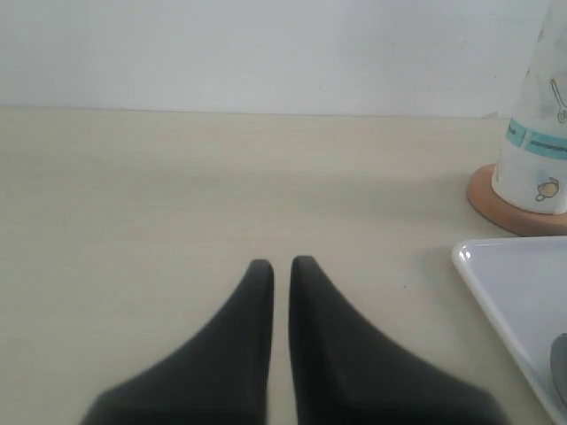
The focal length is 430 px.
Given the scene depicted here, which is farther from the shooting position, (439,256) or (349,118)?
(349,118)

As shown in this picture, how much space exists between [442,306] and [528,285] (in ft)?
0.278

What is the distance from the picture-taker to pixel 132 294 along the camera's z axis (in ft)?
1.178

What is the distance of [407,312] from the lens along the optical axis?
0.352m

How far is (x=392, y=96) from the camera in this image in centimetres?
66.9

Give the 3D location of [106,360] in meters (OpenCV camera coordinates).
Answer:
(-0.122, 0.117, 0.307)

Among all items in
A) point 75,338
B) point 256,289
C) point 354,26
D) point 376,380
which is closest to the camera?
point 376,380

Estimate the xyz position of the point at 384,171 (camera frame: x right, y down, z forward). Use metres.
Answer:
(0.129, -0.027, 0.544)

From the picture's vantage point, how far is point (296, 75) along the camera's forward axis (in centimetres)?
64.7

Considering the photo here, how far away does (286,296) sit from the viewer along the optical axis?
1.189ft

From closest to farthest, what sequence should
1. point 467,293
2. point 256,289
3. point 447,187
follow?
point 256,289, point 467,293, point 447,187

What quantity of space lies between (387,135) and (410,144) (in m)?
0.040

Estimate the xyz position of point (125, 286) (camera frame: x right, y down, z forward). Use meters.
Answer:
(-0.131, 0.078, 0.366)

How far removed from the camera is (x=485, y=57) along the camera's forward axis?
63.8 centimetres

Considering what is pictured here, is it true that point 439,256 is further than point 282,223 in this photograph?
No

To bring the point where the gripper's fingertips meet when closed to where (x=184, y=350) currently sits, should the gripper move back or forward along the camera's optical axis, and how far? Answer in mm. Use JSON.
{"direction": "back", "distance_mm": 49}

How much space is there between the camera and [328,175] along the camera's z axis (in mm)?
529

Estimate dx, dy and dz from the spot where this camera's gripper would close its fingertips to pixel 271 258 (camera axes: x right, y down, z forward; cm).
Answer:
(-1.1, 2.9, 28.0)

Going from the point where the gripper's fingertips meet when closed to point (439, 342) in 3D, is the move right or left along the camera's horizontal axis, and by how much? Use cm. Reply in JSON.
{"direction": "right", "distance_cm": 11.6}

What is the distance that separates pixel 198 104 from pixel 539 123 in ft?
1.497

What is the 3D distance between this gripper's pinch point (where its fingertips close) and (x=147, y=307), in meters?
0.259

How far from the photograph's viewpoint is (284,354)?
0.315 meters

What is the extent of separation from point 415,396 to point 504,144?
1.489 ft

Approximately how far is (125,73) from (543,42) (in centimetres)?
52.7

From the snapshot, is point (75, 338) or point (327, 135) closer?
point (75, 338)

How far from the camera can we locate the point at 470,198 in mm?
484

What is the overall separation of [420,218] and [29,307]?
0.368 metres
